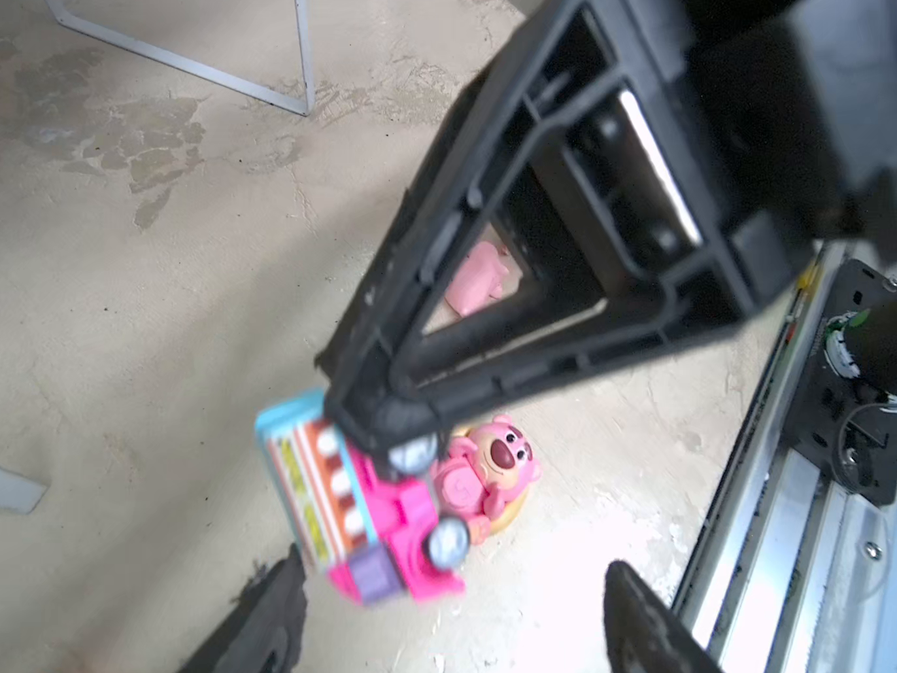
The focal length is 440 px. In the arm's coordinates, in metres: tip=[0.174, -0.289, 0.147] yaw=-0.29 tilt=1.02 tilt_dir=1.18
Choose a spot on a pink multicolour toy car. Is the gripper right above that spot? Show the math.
Pink multicolour toy car: pixel (373, 535)
Where the gripper would land: (450, 589)
Gap right in the image ≈ -0.017 m
Gap up in the image ≈ 0.008 m
Image right, in the arm's axes = (cos(yaw), sin(yaw)) = (cos(-0.29), sin(-0.29)) = (0.958, -0.286)
Image up, in the arm's axes = (-sin(yaw), cos(yaw)) = (0.286, 0.958)
Move = gap right × image right + gap up × image up = -0.017 × (0.958, -0.286) + 0.008 × (0.286, 0.958) = (-0.014, 0.013) m
Target = tip + move = (0.174, -0.289) + (-0.014, 0.013) = (0.160, -0.276) m
Distance to move = √((-0.014)² + 0.013²) = 0.019 m
Lined up (within 0.02 m)? 0.019 < 0.02, so yes
